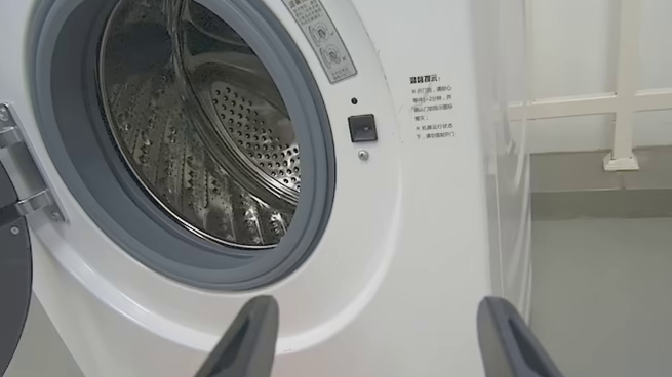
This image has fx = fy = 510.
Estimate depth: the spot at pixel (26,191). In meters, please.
0.534

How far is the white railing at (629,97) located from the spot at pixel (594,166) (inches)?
6.4

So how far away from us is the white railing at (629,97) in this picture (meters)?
0.959

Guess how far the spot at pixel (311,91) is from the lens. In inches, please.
15.4

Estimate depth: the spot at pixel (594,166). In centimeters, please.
105.6

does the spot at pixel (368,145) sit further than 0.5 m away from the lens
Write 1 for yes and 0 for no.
0

